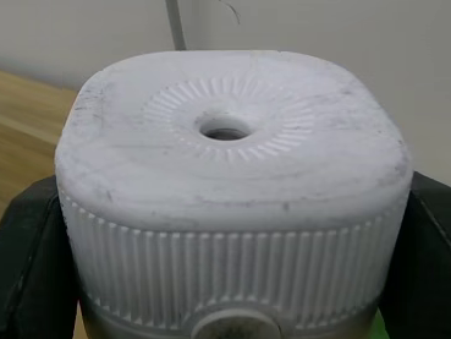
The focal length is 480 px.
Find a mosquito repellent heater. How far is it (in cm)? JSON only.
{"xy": [230, 214], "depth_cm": 6.1}
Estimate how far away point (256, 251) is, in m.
0.063
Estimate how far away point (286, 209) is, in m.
0.062
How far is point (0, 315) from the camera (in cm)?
5.9
